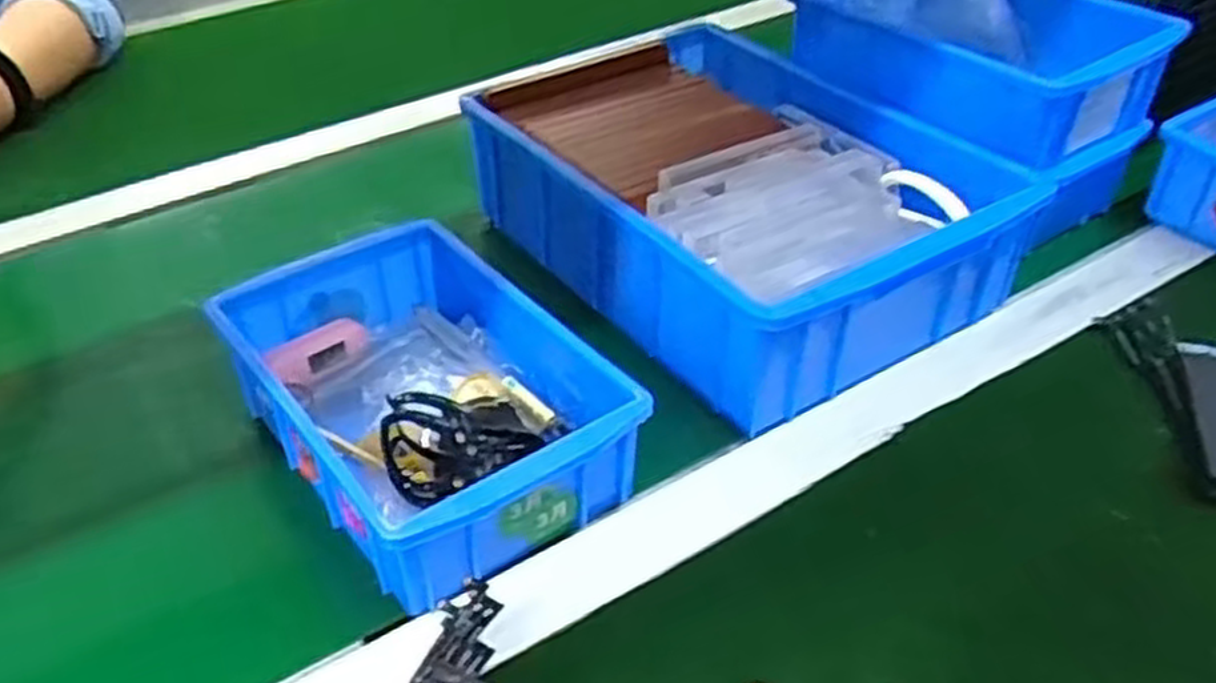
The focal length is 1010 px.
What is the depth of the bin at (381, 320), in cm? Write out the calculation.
Endpoints: (334, 247), (547, 544)
Real size: about 17.8 cm
Apparent size = sqrt((547 - 334)^2 + (544 - 247)^2) = 365 px
Distance = focal length * real size / apparent size = 1010 * 17.8 / 365 = 49.3 cm
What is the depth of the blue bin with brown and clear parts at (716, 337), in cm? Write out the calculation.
Endpoints: (461, 104), (956, 334)
Real size: about 32.4 cm
Apparent size = sqrt((956 - 461)^2 + (334 - 104)^2) = 546 px
Distance = focal length * real size / apparent size = 1010 * 32.4 / 546 = 59.9 cm
